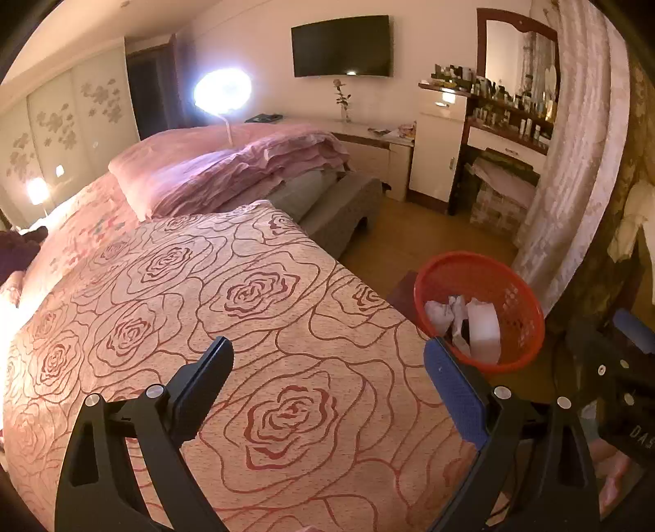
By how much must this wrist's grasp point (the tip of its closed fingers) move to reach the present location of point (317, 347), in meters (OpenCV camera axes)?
(-0.008, 0.028, 0.075)

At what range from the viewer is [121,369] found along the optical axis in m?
0.174

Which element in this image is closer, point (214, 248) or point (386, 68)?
point (214, 248)

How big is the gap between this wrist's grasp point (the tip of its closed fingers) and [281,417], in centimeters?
8.4

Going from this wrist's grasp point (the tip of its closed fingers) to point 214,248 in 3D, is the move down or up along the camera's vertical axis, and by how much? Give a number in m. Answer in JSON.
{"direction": "up", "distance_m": 0.066}

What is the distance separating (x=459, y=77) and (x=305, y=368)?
174.6cm

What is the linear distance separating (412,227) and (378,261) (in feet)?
1.219

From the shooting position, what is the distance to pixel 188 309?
0.233 m

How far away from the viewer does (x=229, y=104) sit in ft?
2.392

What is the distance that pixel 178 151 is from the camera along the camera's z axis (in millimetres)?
816

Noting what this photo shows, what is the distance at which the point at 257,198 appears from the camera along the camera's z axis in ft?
2.509

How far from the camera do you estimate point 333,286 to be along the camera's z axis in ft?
0.838

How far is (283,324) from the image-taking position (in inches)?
8.76

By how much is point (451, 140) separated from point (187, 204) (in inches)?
51.67

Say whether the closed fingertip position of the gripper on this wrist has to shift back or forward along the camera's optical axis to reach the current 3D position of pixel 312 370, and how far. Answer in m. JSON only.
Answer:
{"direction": "forward", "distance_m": 0.059}

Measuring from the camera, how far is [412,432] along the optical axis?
0.148 meters

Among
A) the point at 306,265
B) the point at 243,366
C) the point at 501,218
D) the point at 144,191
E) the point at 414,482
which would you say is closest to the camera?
the point at 414,482

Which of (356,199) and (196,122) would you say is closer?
(356,199)

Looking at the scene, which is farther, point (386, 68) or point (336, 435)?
point (386, 68)

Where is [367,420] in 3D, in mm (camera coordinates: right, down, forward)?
(29, 106, 158)

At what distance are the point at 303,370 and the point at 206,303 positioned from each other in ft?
0.412

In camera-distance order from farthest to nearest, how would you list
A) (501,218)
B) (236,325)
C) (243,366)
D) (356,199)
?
(501,218) > (356,199) > (236,325) > (243,366)

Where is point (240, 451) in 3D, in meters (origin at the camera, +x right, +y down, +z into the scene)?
(-0.061, 0.127, 0.138)

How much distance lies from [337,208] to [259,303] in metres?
0.810

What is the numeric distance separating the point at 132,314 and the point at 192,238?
145 millimetres

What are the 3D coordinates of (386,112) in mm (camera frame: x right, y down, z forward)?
(453, -1220, 1605)

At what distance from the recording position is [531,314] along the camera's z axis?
0.913 ft
